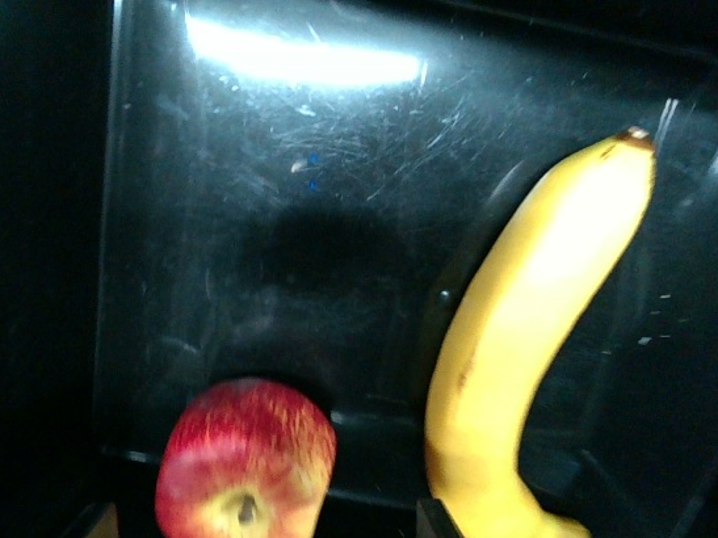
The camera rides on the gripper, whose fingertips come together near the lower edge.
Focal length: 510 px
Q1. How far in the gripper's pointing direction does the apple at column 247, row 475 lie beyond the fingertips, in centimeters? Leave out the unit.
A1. 1.6

